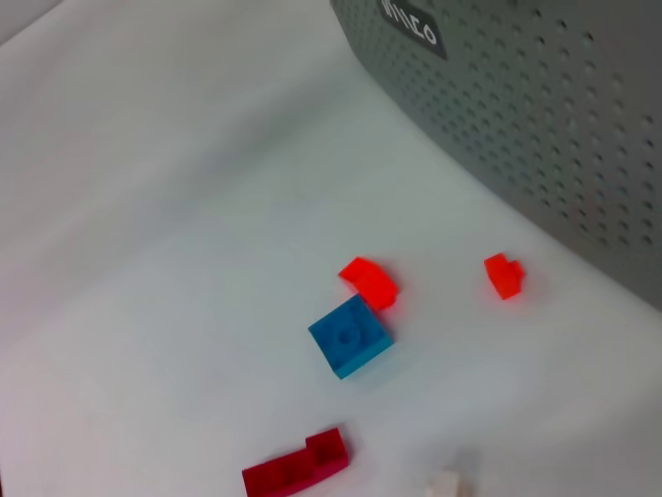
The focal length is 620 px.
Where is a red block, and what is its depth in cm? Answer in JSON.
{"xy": [366, 276], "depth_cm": 32.2}
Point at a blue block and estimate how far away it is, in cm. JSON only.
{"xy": [350, 337], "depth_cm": 31.3}
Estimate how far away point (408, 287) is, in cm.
32.7
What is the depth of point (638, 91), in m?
0.176
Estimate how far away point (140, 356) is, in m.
0.373
